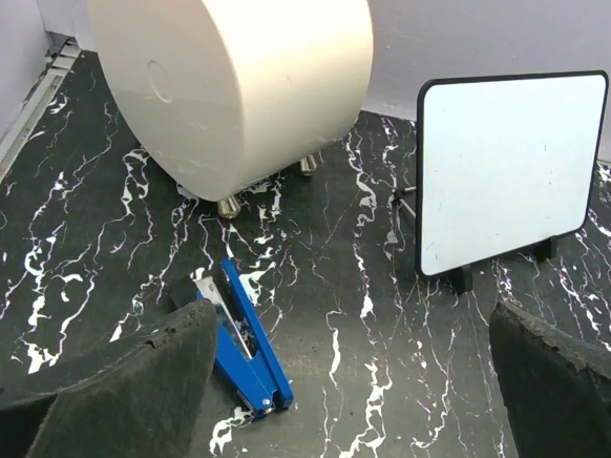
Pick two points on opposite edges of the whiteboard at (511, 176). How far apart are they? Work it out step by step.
Real size ≈ 20.5 cm
Edges: (509, 76), (514, 249)
Apparent size = √((514 - 509)² + (249 - 76)²) = 173 px
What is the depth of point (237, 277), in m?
0.426
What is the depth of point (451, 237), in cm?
50.5
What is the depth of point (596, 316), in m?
0.581
